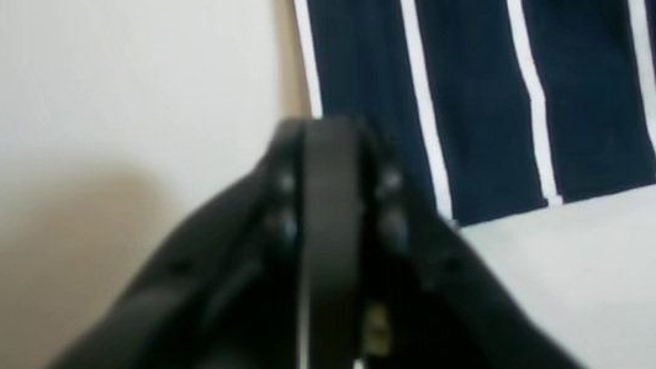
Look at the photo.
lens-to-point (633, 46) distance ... 15.6 centimetres
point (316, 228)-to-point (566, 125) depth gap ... 6.0 centimetres
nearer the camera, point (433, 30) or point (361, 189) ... point (361, 189)
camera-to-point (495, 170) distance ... 16.1 centimetres
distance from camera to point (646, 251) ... 15.6 centimetres
